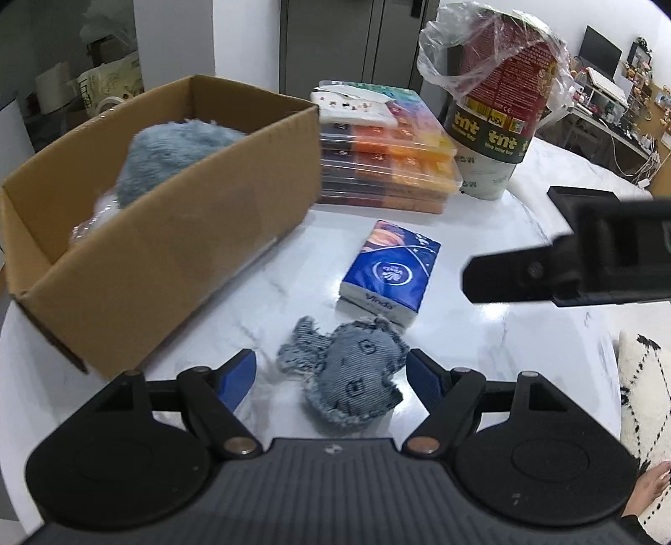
what is distance between the point at (204, 331) and the point at (309, 175)
(Unit: metres) 0.124 metres
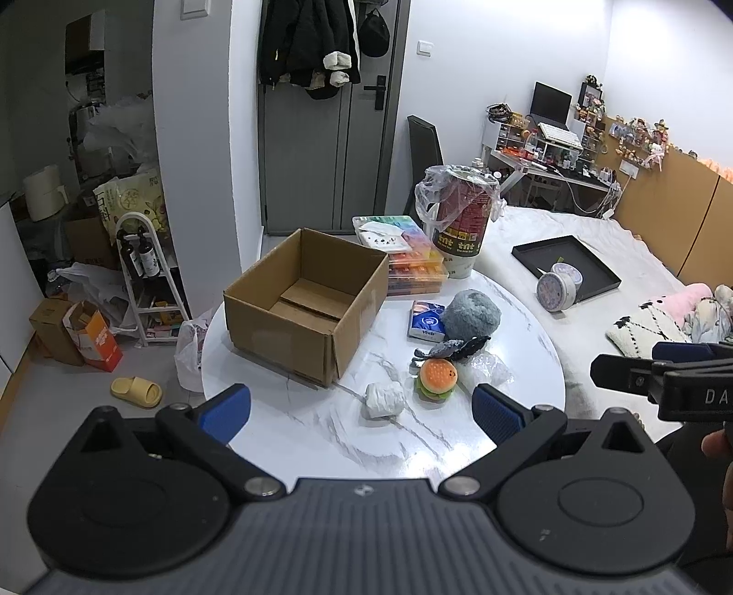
what is distance between the point at (602, 304) and the point at (484, 473)
(Unit: metres) 1.366 metres
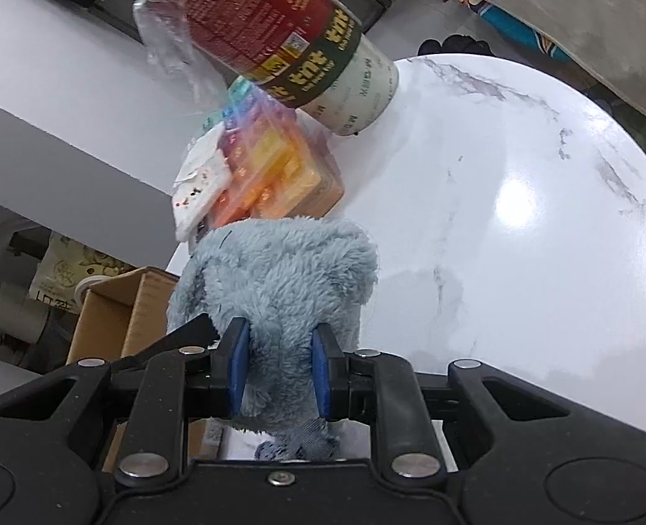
what is distance between the point at (538, 304) and the point at (279, 254)
(Unit: metres) 0.138 metres
